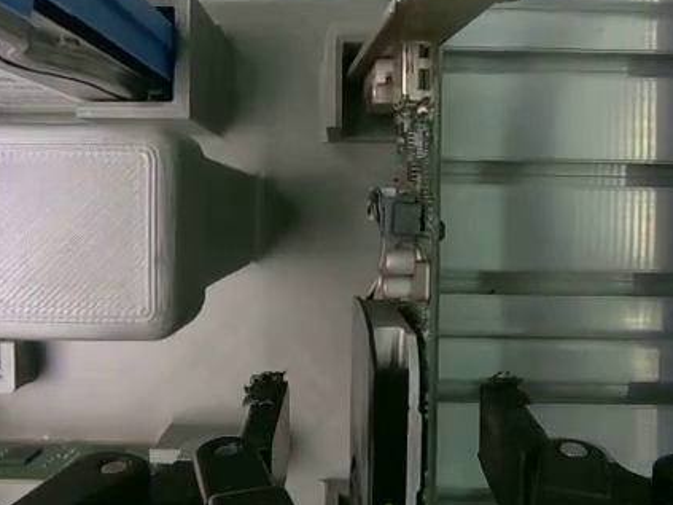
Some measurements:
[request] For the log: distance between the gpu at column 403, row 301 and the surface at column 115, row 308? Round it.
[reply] 9 cm
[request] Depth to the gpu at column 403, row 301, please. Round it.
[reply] 15 cm
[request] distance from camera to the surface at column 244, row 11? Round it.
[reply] 22 cm
